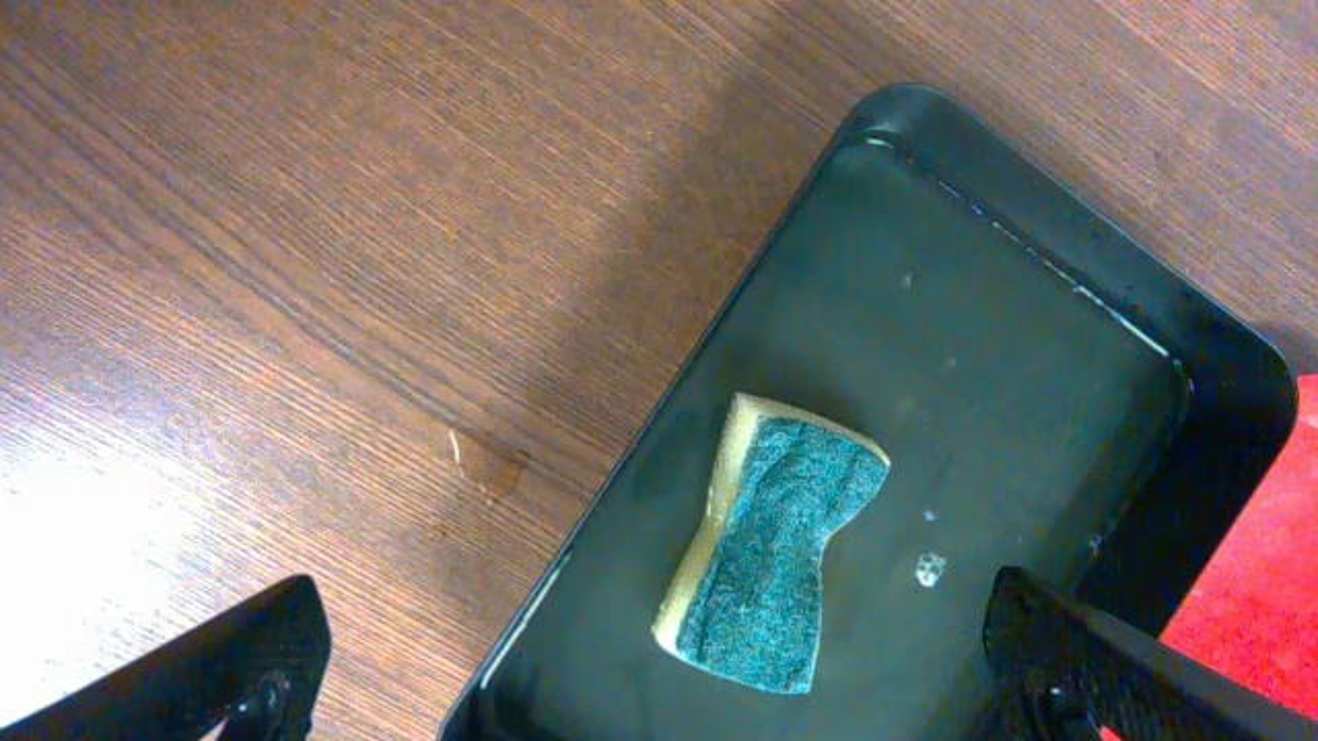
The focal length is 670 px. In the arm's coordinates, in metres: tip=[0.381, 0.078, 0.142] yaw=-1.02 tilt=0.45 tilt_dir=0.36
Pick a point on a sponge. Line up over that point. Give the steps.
Sponge: at (779, 540)
Where the gripper would land: (621, 465)
Gap right in the image ≈ 0.051 m
Gap up in the image ≈ -0.023 m
Image right, in the arm's axes = (cos(yaw), sin(yaw)) = (cos(-1.02), sin(-1.02)) = (0.523, -0.852)
Image up, in the arm's axes = (-sin(yaw), cos(yaw)) = (0.852, 0.523)
Move = gap right × image right + gap up × image up = 0.051 × (0.523, -0.852) + (-0.023) × (0.852, 0.523) = (0.007, -0.055) m
New position = tip + move = (0.381, 0.078) + (0.007, -0.055) = (0.388, 0.023) m
Distance to move = √(0.007² + (-0.055)²) = 0.055 m
Lined up before the move (within 0.02 m)? 0.055 ≥ 0.02, so no
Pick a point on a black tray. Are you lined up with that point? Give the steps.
Black tray: at (989, 309)
Where the gripper would land: (621, 465)
Gap right in the image ≈ 0.139 m
Gap up in the image ≈ 0.057 m
Image right, in the arm's axes = (cos(yaw), sin(yaw)) = (cos(-1.02), sin(-1.02)) = (0.523, -0.852)
Image up, in the arm's axes = (-sin(yaw), cos(yaw)) = (0.852, 0.523)
Move = gap right × image right + gap up × image up = 0.139 × (0.523, -0.852) + 0.057 × (0.852, 0.523) = (0.121, -0.089) m
New position = tip + move = (0.381, 0.078) + (0.121, -0.089) = (0.502, -0.011) m
Distance to move = √(0.121² + (-0.089)²) = 0.150 m
Lined up (within 0.02 m)? 0.150 ≥ 0.02, so no
